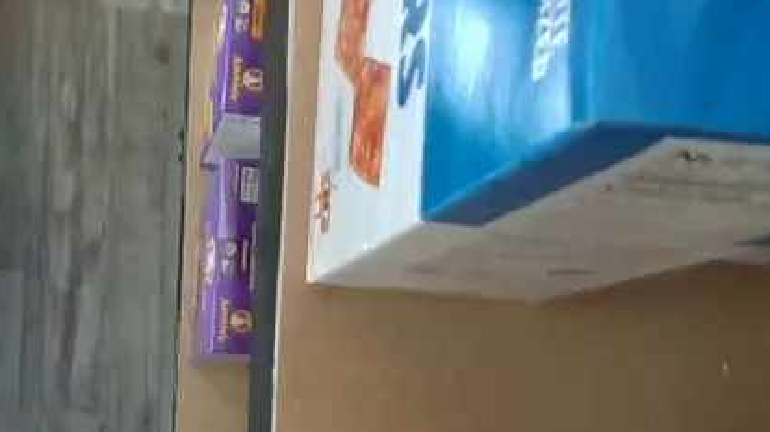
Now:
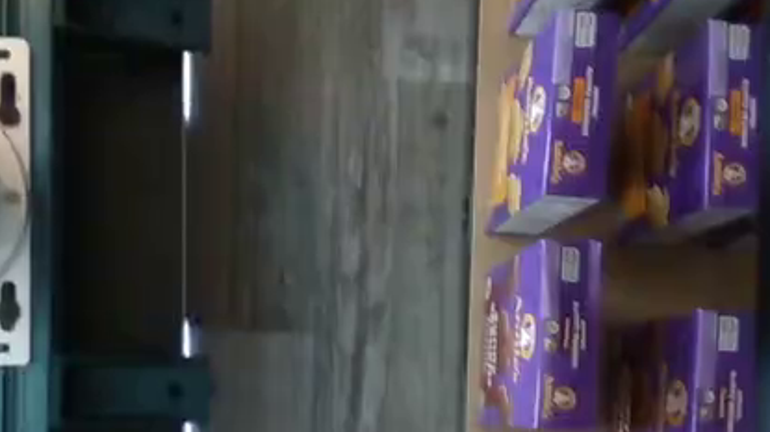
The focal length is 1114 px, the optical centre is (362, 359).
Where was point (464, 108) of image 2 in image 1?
[185, 40]
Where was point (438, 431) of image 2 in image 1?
[157, 374]
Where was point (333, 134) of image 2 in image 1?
[45, 62]
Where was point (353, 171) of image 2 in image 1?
[67, 102]
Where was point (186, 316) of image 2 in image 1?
out of view
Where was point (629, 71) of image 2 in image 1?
hidden
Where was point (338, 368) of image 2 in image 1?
[49, 307]
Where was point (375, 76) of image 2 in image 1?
[92, 4]
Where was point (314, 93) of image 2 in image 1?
[25, 18]
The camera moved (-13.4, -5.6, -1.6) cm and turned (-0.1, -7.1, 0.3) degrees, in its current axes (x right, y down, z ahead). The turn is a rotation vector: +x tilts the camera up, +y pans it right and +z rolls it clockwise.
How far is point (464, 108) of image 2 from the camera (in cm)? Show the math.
In image 1: (185, 40)
Lens distortion: small
Without the rotation = (185, 40) rotated by (0.1, 7.1, -0.3) degrees = (323, 42)
Shift in x = 323 − 464 = -141 px
Pixels from centre = 323 − 362 = -39 px
Depth = (focal length × move right − pixels from centre × move ahead) ÷ shift = (1114 × (-13.4) − (-39) × (-1.6)) ÷ (-141) = (-14927.6 − 62.4) ÷ (-141) = -14990 ÷ (-141) = 106.3 cm
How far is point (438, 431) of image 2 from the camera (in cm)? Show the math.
In image 1: (157, 374)
Lens distortion: small
Without the rotation = (157, 374) rotated by (0.1, 7.1, -0.3) degrees = (297, 373)
Shift in x = 297 − 438 = -141 px
Pixels from centre = 297 − 362 = -65 px
Depth = (focal length × move right − pixels from centre × move ahead) ÷ shift = (1114 × (-13.4) − (-65) × (-1.6)) ÷ (-141) = (-14927.6 − 104) ÷ (-141) = -15031.6 ÷ (-141) = 106.6 cm
